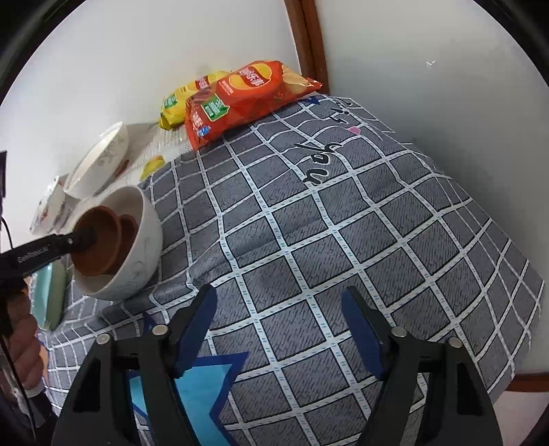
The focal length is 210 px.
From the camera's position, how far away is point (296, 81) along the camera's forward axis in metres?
0.24

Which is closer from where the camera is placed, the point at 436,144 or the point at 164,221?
the point at 164,221

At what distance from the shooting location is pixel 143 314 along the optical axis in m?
0.17

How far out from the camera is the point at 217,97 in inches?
9.60

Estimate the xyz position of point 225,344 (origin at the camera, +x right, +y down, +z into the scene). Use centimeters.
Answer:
(-4.1, 8.5, 14.3)

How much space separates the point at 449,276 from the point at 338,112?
0.798 feet

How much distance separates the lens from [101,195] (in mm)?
295

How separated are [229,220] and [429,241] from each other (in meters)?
0.17

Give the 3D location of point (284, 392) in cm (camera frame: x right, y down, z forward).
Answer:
(0.4, 11.0, 11.7)

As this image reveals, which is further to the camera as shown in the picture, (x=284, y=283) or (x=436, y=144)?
(x=436, y=144)

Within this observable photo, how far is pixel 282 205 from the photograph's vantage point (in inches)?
6.80

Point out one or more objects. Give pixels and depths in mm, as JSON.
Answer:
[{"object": "white grid", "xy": [343, 240], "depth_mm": 164}]

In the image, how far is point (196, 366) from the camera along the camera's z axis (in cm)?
13.7

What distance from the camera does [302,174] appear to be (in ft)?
0.61

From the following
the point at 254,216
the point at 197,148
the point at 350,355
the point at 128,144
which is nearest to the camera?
the point at 350,355

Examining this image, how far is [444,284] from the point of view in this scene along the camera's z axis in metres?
0.12

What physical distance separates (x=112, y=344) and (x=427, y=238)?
0.693 feet

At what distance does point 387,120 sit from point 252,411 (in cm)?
47.1
